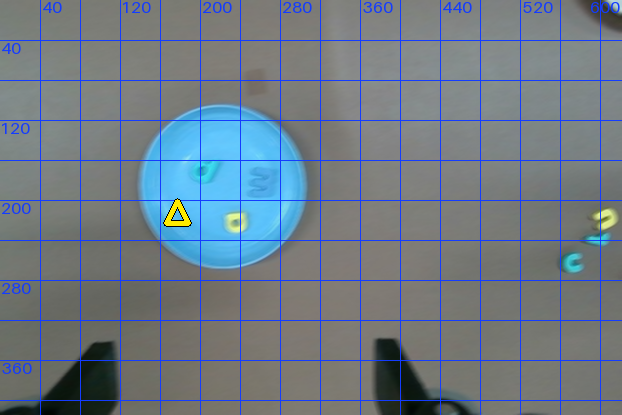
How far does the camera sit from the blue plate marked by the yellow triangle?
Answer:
54.5 cm
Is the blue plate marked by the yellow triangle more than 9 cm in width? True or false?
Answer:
true
